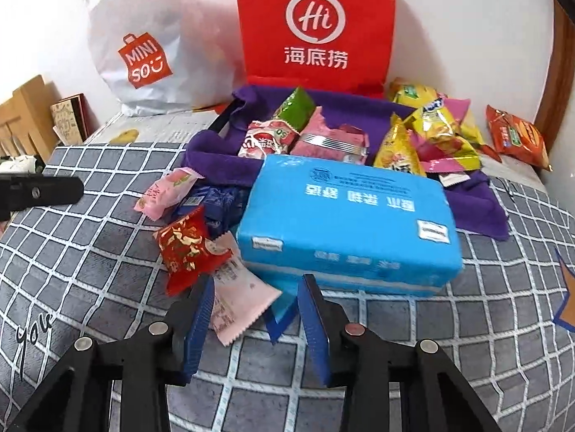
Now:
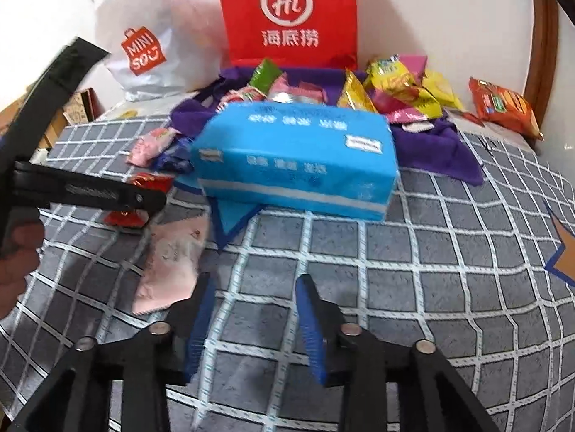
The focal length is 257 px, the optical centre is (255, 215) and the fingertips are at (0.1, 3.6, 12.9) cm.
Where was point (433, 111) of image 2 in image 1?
[472, 164]
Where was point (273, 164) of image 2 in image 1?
[344, 259]
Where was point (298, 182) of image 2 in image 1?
[364, 273]
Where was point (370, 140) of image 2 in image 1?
[438, 226]
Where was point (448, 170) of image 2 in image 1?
[480, 225]
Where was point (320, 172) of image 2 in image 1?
[393, 267]
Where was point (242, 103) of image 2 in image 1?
[284, 155]
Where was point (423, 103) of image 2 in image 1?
[463, 155]
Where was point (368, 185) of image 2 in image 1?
[433, 275]
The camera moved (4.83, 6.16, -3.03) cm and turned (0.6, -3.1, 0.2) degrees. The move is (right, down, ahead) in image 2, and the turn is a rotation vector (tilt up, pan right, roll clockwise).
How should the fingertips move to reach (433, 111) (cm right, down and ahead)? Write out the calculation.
Match in image 1: (472, 164)
Lens distortion: too large to triangulate
Depth ≈ 21.9 cm
Right of the camera ≈ 20.1 cm
Down from the camera ≈ -11.6 cm
From the fingertips = (right, down, depth) - fingertips = (20.1, -11.6, 21.9) - (0.1, 3.6, 12.9) = (20.0, -15.2, 9.0) cm
Between the fingers? no
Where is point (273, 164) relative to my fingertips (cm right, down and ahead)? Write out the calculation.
Match in image 1: (344, 259)
Lens distortion: small
With the camera's turn undone = (344, 259) rotated by (-0.6, 3.1, -0.2) degrees = (360, 262)
Parallax in y = 262 - 164 = 98 px
Pixels from centre = 262 - 215 = 47 px
Depth = (focal length · move down - pixels from centre · move ahead) / parallax = (257 · 6.16 - 47 · (-3.03)) / 98 = (1583.12 - (-142.41)) / 98 = 1725.53 / 98 = 17.6 cm
Right of the camera = (x - centre x) · depth / focal length = (273 - 255) · 17.6 / 257 = 1.2 cm
Down from the camera = (y - centre y) · depth / focal length = (164 - 215) · 17.6 / 257 = -3.5 cm
From the fingertips = (right, down, depth) - fingertips = (1.2, -3.5, 17.6) - (0.1, 3.6, 12.9) = (1.1, -7.1, 4.7) cm
Between the fingers? no
